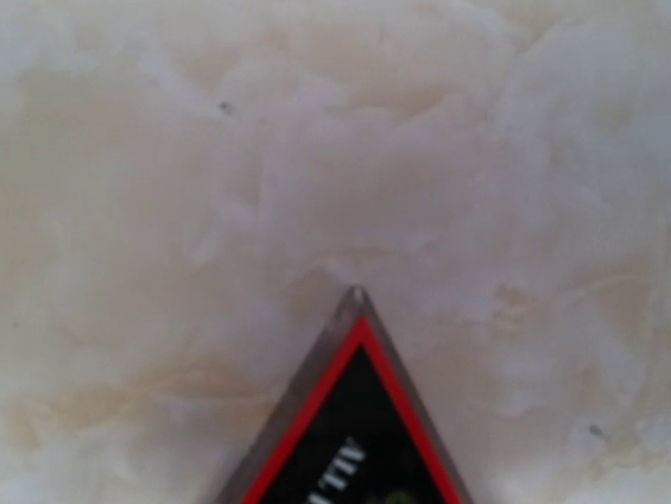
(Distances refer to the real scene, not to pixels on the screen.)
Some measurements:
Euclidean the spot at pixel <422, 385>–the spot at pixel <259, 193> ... 5 cm.
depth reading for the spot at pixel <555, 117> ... 13 cm.
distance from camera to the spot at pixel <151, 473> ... 11 cm.
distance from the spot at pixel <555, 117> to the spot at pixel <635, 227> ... 3 cm.
